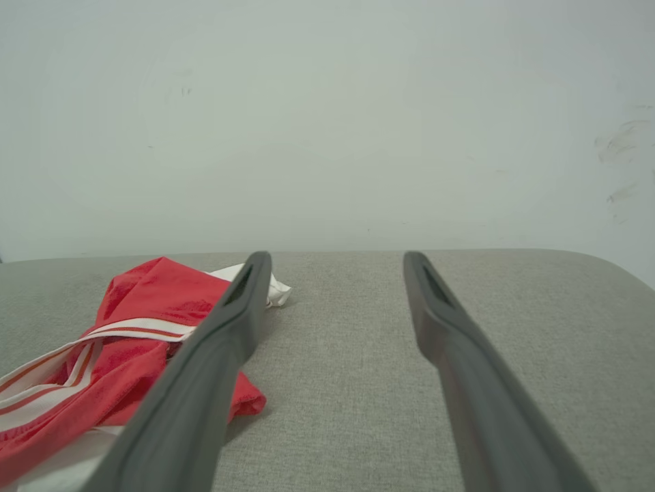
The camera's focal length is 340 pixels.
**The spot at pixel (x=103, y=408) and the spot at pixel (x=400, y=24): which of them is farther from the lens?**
the spot at pixel (x=400, y=24)

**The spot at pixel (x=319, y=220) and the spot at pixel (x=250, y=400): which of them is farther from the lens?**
the spot at pixel (x=319, y=220)

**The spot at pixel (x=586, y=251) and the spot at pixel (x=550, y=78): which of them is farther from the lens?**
the spot at pixel (x=586, y=251)

